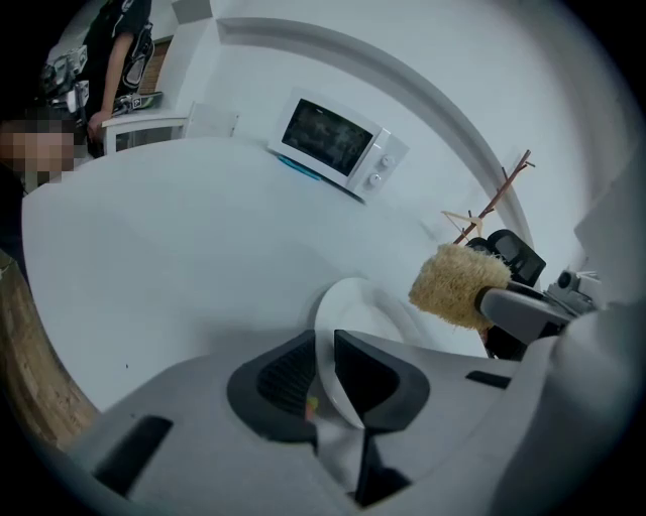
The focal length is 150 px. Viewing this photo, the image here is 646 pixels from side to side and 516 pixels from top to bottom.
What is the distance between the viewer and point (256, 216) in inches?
7.45

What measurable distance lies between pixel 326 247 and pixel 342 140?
415mm

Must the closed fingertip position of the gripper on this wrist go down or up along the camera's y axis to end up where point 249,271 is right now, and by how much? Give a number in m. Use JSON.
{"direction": "up", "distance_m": 0.041}

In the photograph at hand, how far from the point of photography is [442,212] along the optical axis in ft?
2.897

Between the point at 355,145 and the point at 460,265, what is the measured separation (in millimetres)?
482

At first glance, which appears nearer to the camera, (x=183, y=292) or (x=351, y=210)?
(x=183, y=292)

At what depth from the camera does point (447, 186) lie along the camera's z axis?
0.799 m

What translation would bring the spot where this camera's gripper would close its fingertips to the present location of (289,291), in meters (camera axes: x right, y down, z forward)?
(-0.039, -0.022, 0.026)

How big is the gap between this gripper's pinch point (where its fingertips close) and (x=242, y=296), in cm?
7.5

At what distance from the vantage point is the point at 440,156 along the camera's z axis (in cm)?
70.1

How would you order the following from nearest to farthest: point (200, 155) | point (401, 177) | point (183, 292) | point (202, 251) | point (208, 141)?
point (183, 292) < point (202, 251) < point (200, 155) < point (208, 141) < point (401, 177)

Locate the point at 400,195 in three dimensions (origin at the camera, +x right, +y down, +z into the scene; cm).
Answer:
(50.9, -41.3, 89.9)

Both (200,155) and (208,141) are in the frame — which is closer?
(200,155)

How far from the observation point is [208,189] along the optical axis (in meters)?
0.177

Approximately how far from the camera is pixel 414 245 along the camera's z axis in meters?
0.508

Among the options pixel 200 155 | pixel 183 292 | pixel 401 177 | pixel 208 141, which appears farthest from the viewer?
pixel 401 177

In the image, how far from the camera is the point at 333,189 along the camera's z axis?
482 mm

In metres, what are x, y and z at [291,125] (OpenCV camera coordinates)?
(-0.103, -0.432, 0.399)

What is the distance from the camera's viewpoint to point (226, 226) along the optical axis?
0.151 meters

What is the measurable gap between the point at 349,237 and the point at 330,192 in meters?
0.223

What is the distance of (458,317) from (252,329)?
16.2cm

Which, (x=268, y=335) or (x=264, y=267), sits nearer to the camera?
(x=268, y=335)

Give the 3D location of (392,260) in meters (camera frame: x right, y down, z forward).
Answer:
(0.144, 0.006, 0.301)

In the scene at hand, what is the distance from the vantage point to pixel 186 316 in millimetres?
78

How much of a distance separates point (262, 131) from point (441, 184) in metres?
1.150

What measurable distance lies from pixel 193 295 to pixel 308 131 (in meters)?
0.542

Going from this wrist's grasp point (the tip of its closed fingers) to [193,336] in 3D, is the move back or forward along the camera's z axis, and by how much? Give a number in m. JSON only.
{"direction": "back", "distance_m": 0.036}
